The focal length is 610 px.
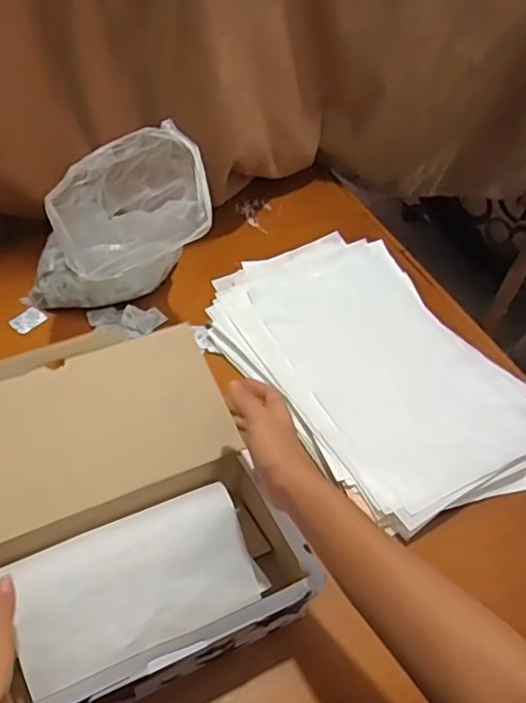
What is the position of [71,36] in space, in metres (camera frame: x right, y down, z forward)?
(-0.209, -0.337, 0.676)

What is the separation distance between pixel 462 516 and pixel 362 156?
0.589 m

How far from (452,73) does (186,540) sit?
773mm

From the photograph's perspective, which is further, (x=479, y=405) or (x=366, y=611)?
(x=479, y=405)

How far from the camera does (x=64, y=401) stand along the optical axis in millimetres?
567

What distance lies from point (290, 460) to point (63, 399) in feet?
0.772

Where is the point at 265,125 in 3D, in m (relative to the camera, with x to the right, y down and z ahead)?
(0.000, -0.305, 0.874)

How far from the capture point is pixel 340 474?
668 mm

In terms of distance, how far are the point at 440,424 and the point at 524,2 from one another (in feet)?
1.966

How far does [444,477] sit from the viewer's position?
66.9cm

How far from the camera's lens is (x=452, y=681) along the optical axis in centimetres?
37.6

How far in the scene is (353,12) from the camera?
2.672 ft

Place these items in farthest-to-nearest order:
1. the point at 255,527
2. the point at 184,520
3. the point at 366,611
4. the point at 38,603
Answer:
1. the point at 255,527
2. the point at 184,520
3. the point at 38,603
4. the point at 366,611

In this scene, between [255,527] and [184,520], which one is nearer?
[184,520]

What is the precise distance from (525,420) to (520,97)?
0.602 meters

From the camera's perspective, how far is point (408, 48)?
0.864 meters

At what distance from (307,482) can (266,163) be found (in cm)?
59.5

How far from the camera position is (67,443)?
560 millimetres

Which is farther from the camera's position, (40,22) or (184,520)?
(40,22)

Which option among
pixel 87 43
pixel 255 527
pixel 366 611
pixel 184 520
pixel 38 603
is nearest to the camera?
pixel 366 611

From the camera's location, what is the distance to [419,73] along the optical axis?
2.971 feet

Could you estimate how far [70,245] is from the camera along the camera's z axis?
62.2 cm

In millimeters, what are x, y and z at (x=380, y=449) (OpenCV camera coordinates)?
(130, 112, 693)
